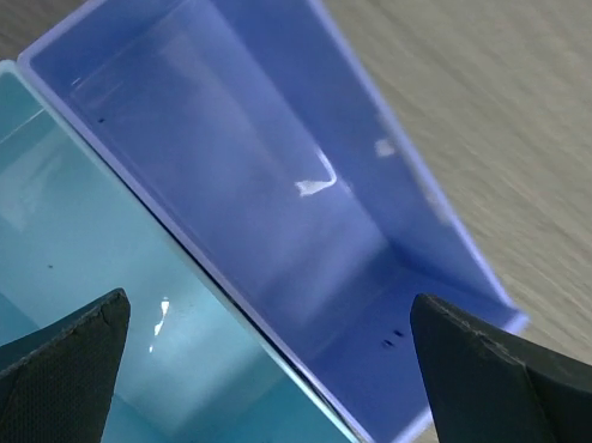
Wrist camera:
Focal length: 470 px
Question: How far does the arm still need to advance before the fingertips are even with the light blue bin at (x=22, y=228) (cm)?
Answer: around 4.5 cm

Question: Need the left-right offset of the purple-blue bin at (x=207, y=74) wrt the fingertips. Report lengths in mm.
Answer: left 28 mm

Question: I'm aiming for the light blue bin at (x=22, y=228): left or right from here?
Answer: left

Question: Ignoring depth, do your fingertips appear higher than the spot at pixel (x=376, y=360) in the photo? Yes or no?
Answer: yes

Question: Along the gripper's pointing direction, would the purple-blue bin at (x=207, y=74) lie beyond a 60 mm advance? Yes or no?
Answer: yes

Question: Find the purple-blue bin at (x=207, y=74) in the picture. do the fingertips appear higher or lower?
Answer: lower

